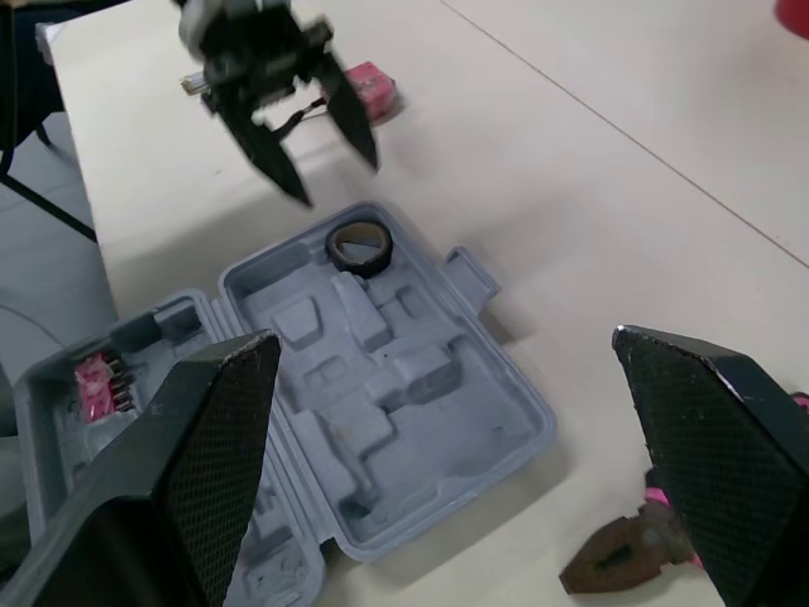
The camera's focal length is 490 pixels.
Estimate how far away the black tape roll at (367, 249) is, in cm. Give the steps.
Physical size ≈ 4.3 cm
Edge pixels: (326, 249), (391, 249)
Size in the image = 391 - 326 = 65 px
Distance = focal length * physical size / size in the image = 490 * 4.3 / 65 = 32.4 cm
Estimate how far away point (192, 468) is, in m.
0.063
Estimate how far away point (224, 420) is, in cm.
7.3
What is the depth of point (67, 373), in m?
0.303
